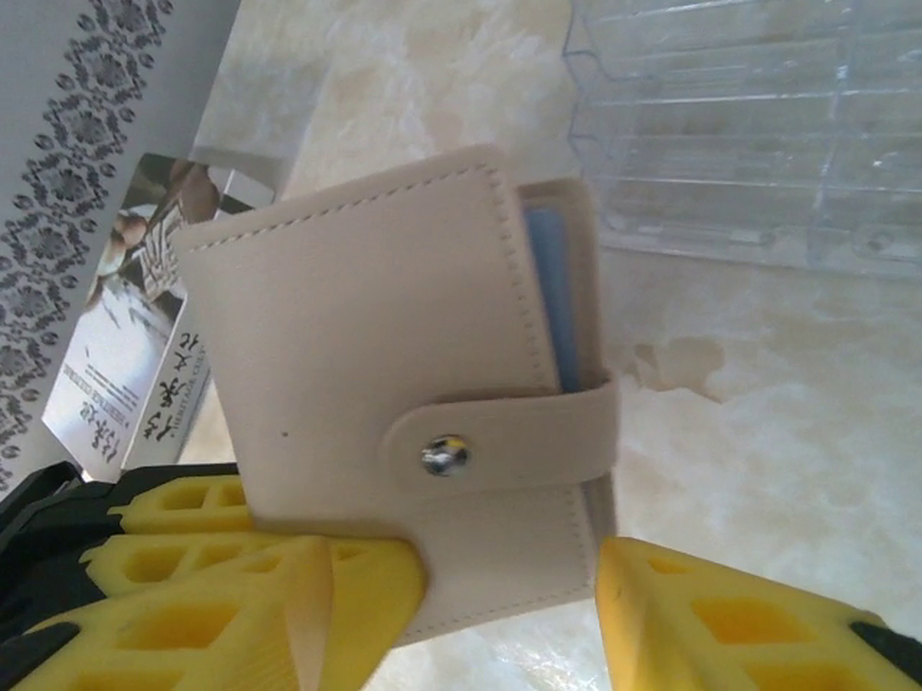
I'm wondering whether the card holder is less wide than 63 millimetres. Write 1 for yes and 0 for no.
0

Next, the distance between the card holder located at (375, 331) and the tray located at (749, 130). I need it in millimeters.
Roughly 233 millimetres.

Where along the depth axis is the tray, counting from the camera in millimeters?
257 millimetres, roughly.

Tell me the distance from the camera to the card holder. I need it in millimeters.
About 105 millimetres from the camera.

